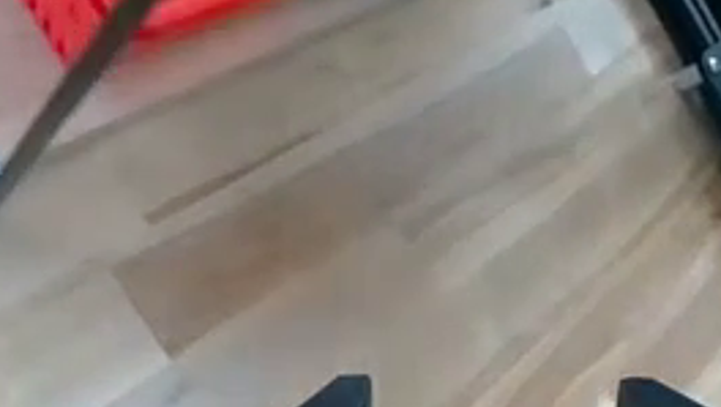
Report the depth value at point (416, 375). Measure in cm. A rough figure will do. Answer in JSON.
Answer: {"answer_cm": 37}
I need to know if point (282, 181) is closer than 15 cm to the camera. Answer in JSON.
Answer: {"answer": false}
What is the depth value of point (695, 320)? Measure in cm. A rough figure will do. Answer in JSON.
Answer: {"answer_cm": 47}
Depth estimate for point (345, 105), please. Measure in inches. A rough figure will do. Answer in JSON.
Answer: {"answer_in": 15}
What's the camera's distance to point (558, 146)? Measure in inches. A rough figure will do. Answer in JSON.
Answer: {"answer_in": 18}
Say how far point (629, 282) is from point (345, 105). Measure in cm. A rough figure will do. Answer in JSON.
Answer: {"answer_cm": 18}
